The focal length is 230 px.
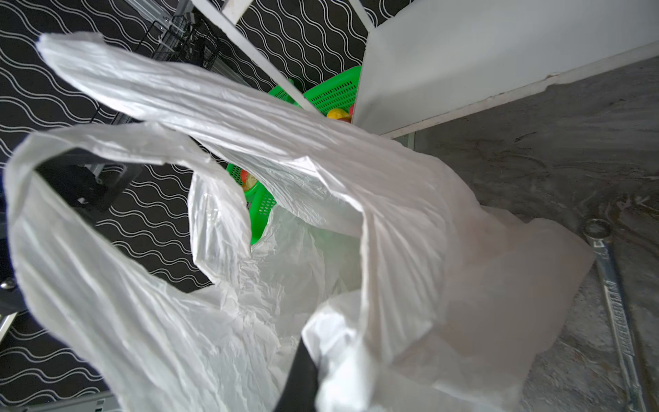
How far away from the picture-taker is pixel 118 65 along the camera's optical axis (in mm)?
97

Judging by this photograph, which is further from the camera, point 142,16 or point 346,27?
point 142,16

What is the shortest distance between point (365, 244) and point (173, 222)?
0.769 m

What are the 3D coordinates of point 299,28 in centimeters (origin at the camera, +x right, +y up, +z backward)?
(-4.3, 40.0, -57.3)

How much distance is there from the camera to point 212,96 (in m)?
0.099

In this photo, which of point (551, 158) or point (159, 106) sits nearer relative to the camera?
point (159, 106)

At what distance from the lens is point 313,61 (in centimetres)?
64.5

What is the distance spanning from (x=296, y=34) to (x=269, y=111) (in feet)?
2.011

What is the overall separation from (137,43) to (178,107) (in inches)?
30.70

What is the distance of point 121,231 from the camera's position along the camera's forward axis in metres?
0.611

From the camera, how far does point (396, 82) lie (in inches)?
10.51

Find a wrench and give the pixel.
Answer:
(613, 292)

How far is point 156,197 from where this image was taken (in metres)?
0.663

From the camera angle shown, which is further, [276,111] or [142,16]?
[142,16]

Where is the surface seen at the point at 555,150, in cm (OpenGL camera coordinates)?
(28.5, 5.5, -27.5)

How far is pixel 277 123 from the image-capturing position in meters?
0.098

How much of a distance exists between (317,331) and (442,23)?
0.313m

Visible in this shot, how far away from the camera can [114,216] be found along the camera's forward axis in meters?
0.601
